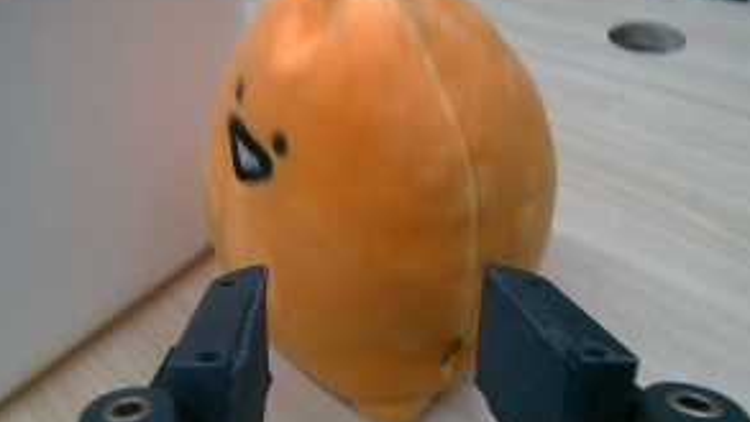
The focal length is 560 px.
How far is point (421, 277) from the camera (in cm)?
14.8
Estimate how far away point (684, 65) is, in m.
0.361
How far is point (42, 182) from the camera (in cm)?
18.5
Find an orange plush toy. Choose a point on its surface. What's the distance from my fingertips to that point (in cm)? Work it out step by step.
Where the fingertips would meet: at (370, 300), depth ≈ 11.2 cm
Orange plush toy: at (382, 177), depth ≈ 13.7 cm
Ahead = object depth - fingertip depth = 13.7 - 11.2 = 2.5 cm
Right of the fingertips ≈ 0.5 cm
Down from the fingertips ≈ -2.9 cm
Distance = √(ahead² + right² + down²) = √(2.5² + 0.5² + (-2.9)²) = 3.9 cm
